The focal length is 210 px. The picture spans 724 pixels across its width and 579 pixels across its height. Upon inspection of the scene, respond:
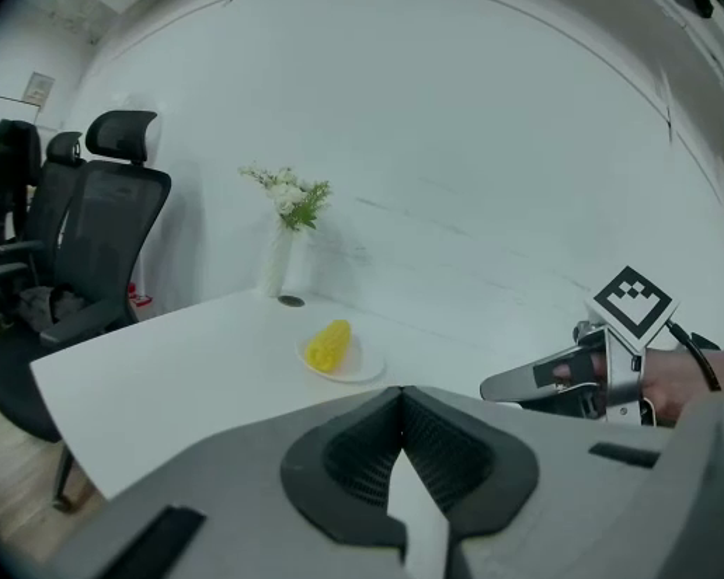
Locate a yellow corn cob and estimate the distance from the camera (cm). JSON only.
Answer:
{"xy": [329, 345], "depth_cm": 32.0}

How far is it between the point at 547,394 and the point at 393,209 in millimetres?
564

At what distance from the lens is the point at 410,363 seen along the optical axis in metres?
0.417

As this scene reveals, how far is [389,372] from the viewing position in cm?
37.3

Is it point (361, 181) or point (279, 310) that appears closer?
point (279, 310)

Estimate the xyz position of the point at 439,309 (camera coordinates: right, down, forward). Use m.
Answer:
(0.231, 0.060, 0.602)

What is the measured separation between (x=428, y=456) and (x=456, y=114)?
2.567ft

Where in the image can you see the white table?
[170, 376]

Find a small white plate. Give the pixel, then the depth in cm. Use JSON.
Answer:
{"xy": [357, 373], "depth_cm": 34.1}

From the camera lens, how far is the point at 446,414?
0.074 metres

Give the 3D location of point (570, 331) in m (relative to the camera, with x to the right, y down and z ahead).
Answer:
(0.715, 0.154, 0.521)

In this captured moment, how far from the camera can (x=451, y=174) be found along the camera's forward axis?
0.532m

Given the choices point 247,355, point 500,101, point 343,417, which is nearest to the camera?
point 343,417

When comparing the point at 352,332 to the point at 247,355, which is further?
the point at 352,332

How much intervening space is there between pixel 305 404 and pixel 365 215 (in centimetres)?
50.9

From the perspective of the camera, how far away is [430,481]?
3.02 inches

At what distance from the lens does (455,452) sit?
0.062 metres

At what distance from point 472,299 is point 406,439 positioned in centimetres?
57.3

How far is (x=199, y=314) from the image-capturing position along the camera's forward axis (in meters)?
0.358

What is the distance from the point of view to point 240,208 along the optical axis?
2.220 feet
